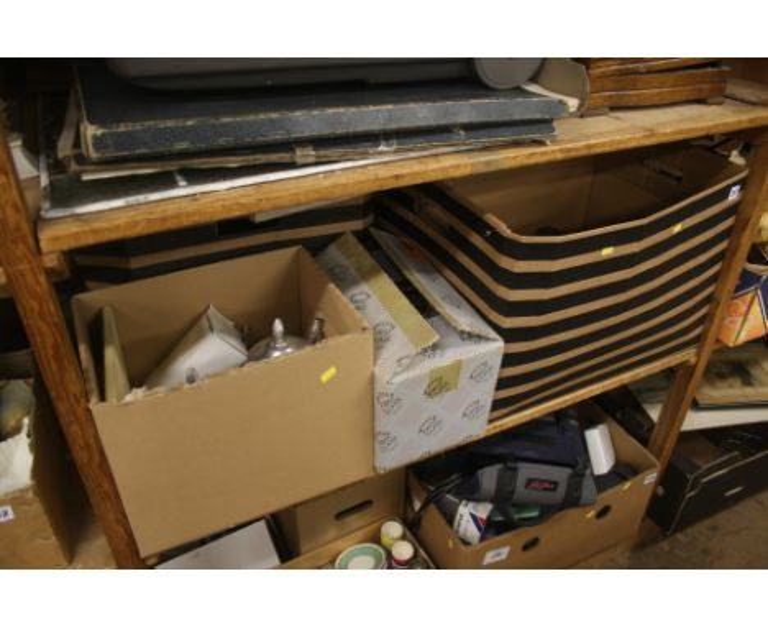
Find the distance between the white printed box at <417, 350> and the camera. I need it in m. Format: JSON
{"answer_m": 1.37}
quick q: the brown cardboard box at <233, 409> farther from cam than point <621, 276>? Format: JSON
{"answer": false}
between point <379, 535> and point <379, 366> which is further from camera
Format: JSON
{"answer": "point <379, 535>"}
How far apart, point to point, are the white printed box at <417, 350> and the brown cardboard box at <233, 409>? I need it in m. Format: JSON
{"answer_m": 0.30}
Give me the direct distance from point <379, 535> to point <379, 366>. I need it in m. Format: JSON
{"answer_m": 0.71}
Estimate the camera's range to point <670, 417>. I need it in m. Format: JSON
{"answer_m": 1.96}
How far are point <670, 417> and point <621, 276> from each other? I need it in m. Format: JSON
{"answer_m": 0.60}
